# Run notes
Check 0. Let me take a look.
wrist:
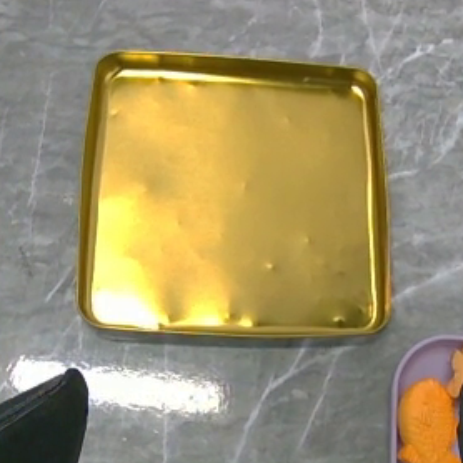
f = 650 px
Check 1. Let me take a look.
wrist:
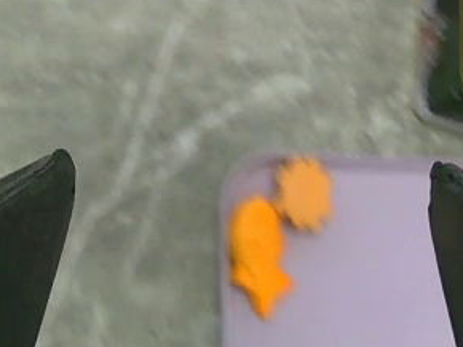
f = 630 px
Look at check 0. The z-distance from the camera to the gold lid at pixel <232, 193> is 39.0 cm.
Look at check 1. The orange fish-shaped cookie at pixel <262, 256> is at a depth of 33.6 cm.
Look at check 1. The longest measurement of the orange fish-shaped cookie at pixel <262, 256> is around 6.4 cm.
